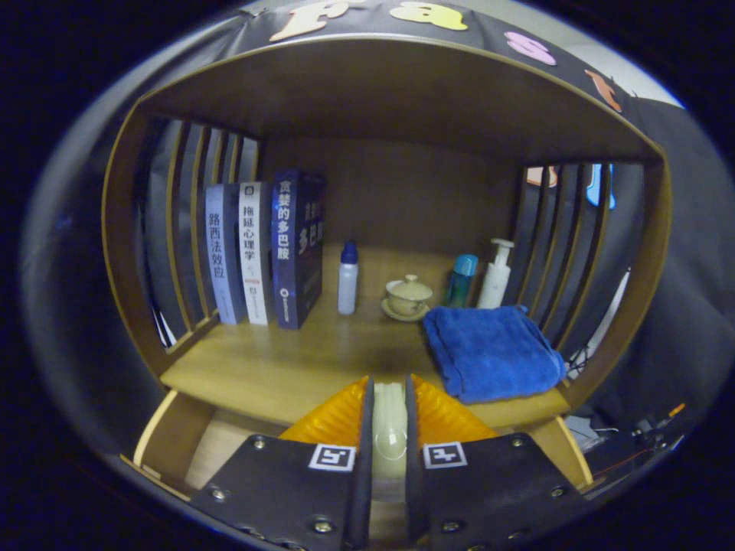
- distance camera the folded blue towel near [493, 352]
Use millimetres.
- 260 mm.
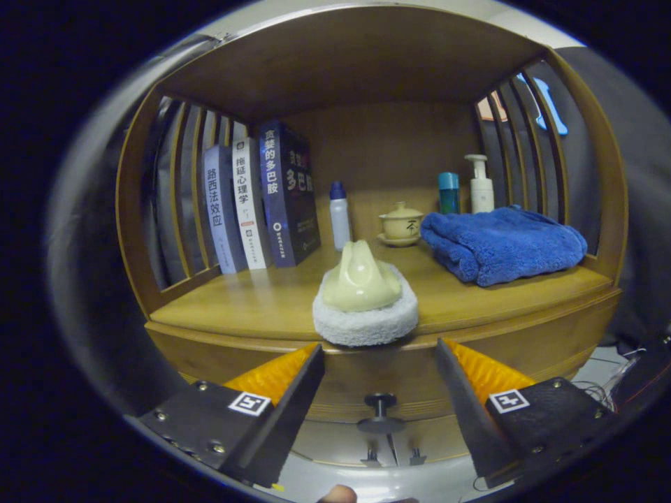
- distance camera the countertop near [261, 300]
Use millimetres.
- 230 mm.
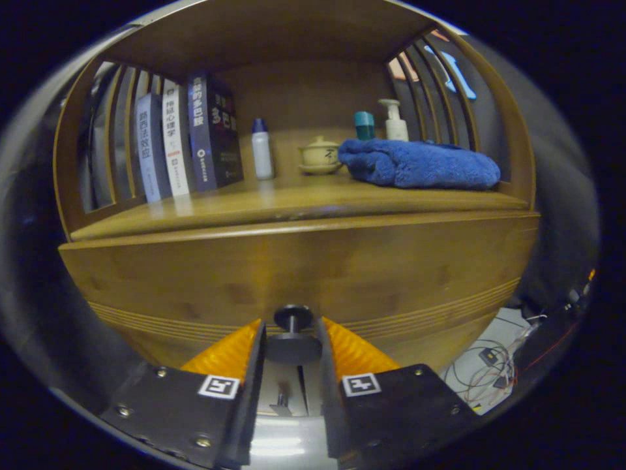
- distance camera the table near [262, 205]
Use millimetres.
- 139 mm.
